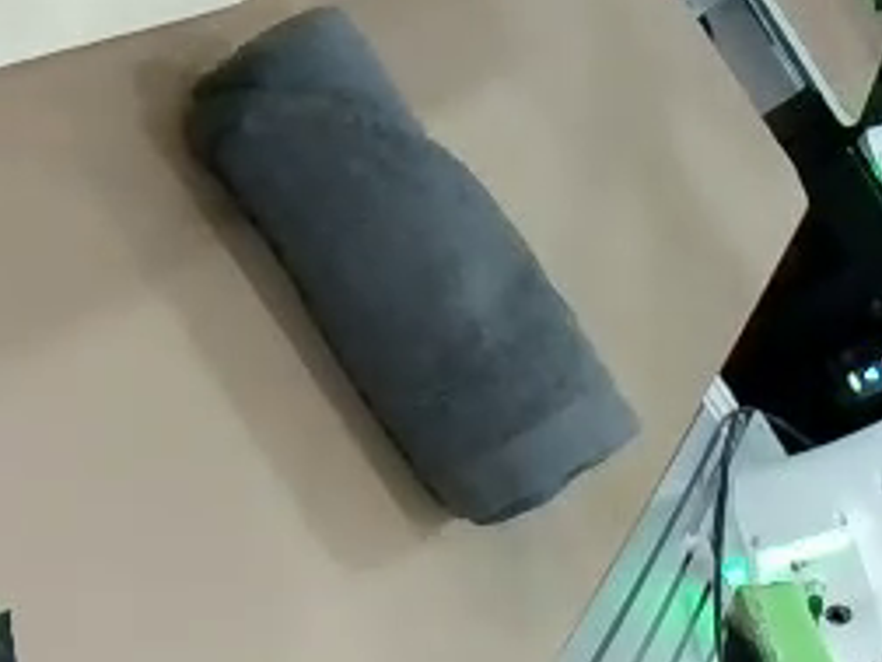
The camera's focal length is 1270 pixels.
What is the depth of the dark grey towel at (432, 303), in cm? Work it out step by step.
Physical size ≈ 20.5 cm
Endpoints: (253, 40), (559, 489)
Size in the image = √((559 - 253)² + (489 - 40)²) = 543 px
Distance = focal length · physical size / size in the image = 1270 · 20.5 / 543 = 47.9 cm
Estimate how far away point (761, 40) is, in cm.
219.1
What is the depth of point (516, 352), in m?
0.471
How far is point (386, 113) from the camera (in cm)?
48.4
